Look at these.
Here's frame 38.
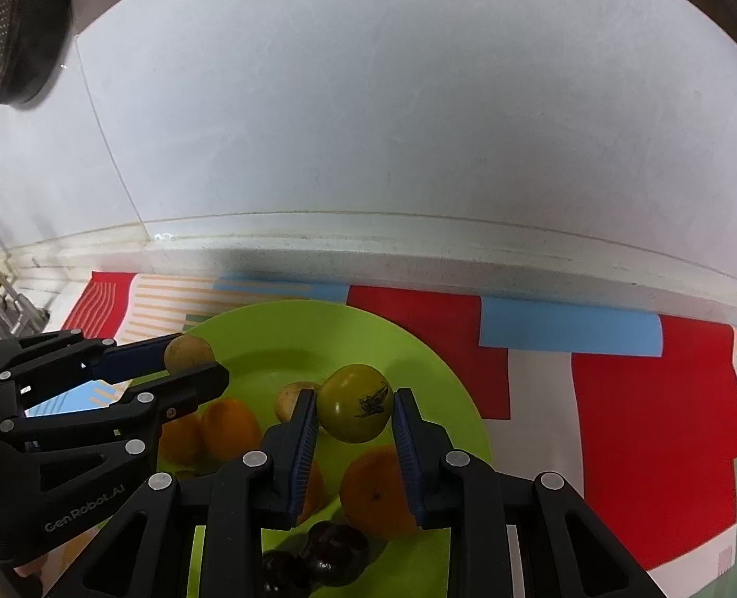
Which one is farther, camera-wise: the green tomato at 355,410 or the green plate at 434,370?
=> The green plate.
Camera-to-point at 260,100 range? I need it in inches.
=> 5.8 in.
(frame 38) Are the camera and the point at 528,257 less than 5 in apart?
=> No.
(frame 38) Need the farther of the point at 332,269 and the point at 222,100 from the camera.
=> The point at 332,269.
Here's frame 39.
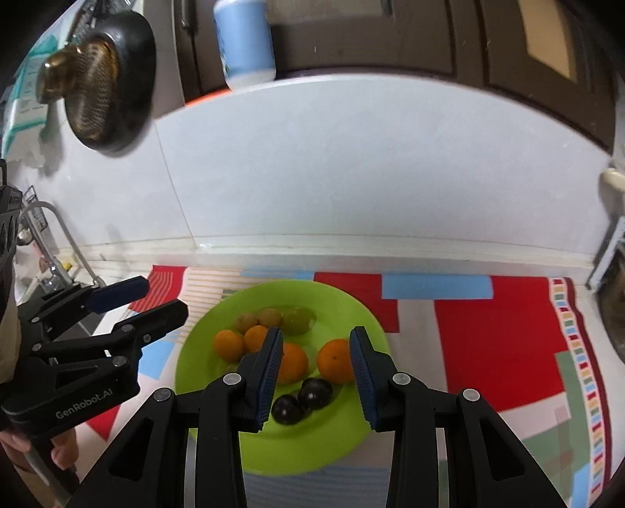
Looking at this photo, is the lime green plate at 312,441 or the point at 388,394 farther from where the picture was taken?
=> The lime green plate at 312,441.
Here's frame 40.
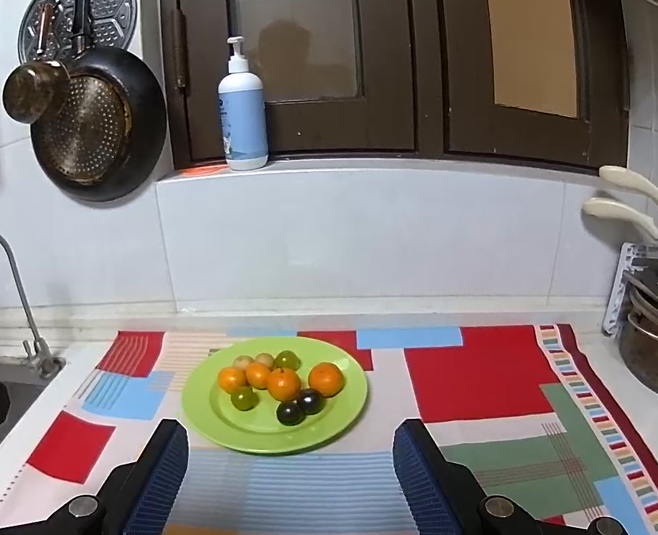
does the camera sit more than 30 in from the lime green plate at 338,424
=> No.
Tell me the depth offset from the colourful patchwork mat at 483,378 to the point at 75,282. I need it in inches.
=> 3.3 in.
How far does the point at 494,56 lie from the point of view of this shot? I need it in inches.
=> 20.8 in.
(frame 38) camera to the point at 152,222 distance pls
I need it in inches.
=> 8.8 in.
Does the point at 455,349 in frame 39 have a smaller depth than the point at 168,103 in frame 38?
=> No.
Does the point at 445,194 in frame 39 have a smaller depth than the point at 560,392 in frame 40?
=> Yes.
